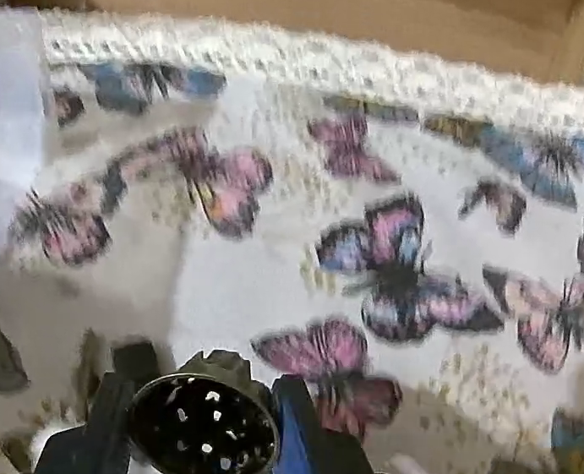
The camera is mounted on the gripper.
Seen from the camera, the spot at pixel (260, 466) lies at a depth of 10.2cm.
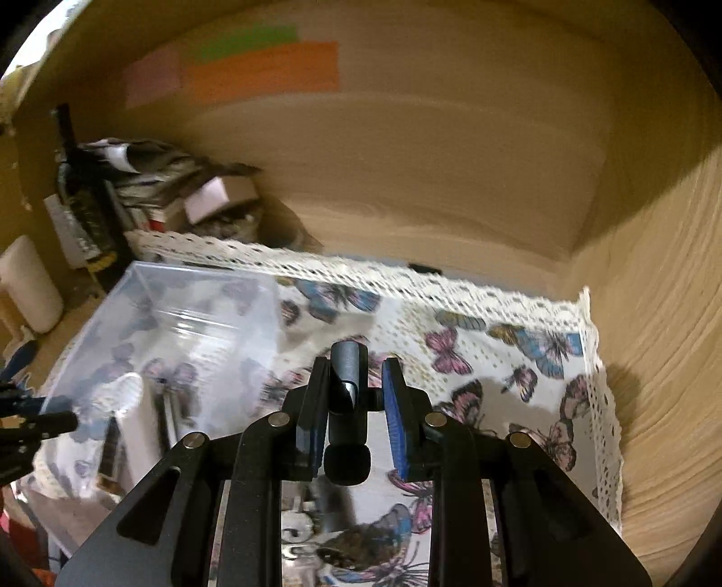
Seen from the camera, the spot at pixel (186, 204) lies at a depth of 29.7cm.
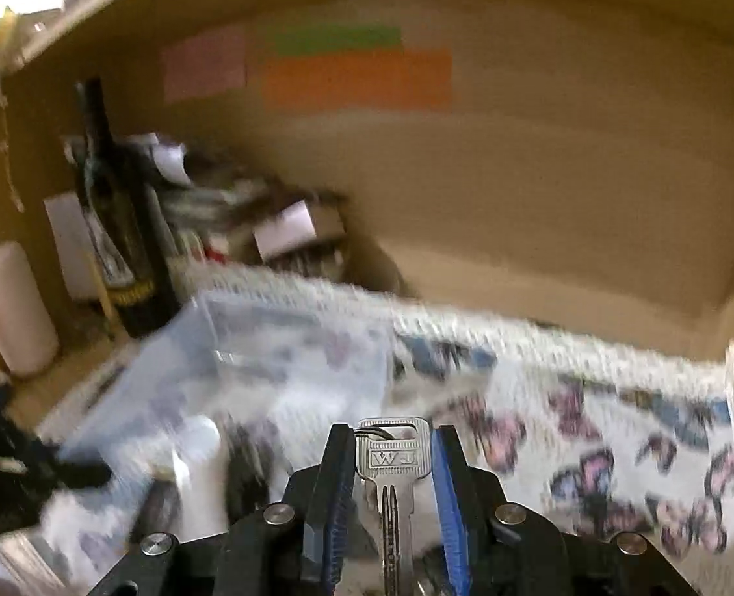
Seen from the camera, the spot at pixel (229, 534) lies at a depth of 6.6cm.
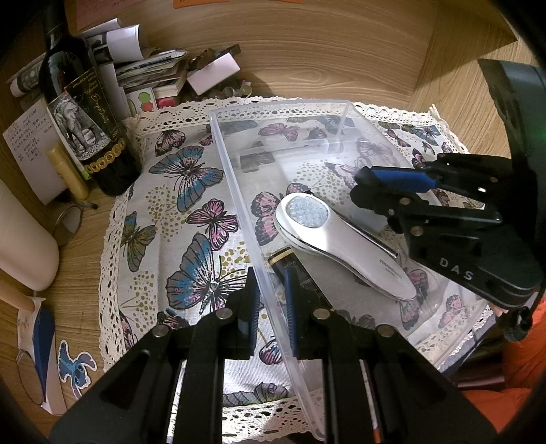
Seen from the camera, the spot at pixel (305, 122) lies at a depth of 21.7cm.
